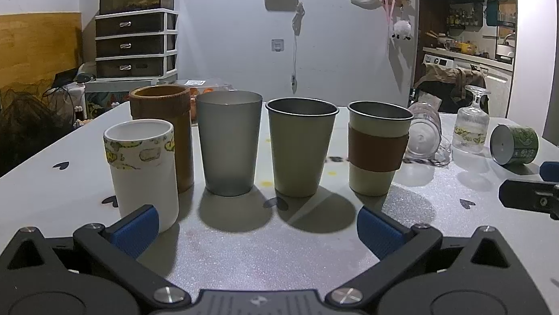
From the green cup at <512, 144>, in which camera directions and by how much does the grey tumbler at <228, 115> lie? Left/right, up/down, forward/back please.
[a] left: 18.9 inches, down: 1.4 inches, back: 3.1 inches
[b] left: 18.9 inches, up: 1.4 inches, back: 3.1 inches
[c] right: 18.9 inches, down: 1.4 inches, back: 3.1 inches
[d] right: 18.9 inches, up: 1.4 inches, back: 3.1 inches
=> [b] left: 18.9 inches, up: 1.4 inches, back: 3.1 inches
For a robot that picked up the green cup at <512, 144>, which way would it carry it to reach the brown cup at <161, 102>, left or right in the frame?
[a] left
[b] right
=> [a] left
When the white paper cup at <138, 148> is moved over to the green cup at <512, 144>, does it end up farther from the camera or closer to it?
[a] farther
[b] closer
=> [a] farther
